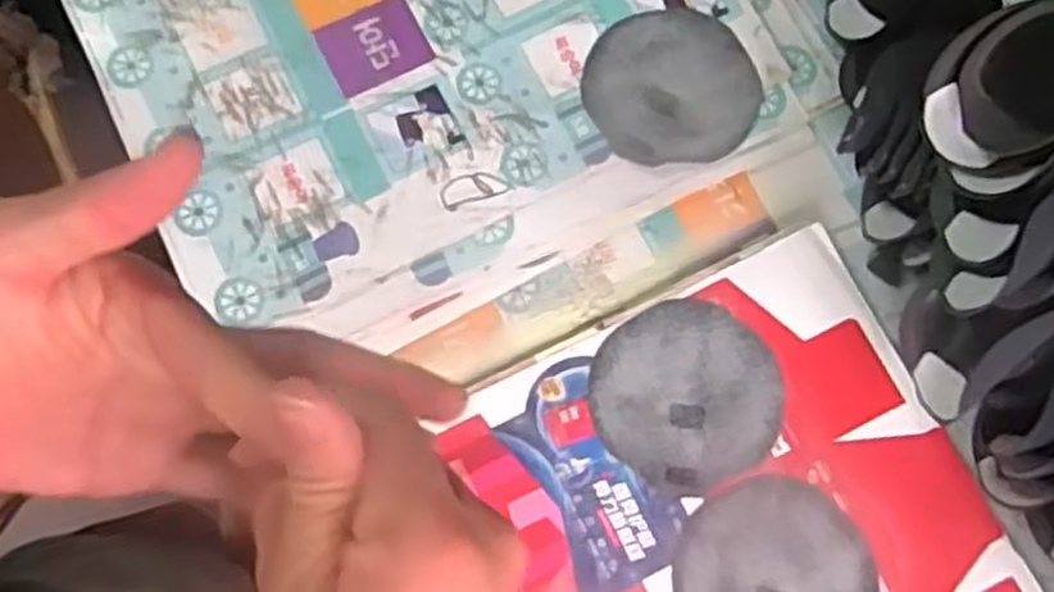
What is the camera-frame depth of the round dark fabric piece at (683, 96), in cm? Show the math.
Edge pixels: (580, 86), (763, 86)
Actual size across the line of sight ≈ 15.7 cm
Size in the image = 763 - 580 = 183 px
Focal length ≈ 940 px
Depth = focal length * actual size / size in the image = 940 * 15.7 / 183 = 80.6 cm
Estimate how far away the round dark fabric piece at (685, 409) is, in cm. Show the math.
Edge pixels: (689, 297), (688, 496)
Actual size across the line of sight ≈ 15.7 cm
Size in the image = sqrt((689 - 688)^2 + (496 - 297)^2) = 199 px
Depth = focal length * actual size / size in the image = 940 * 15.7 / 199 = 74.2 cm
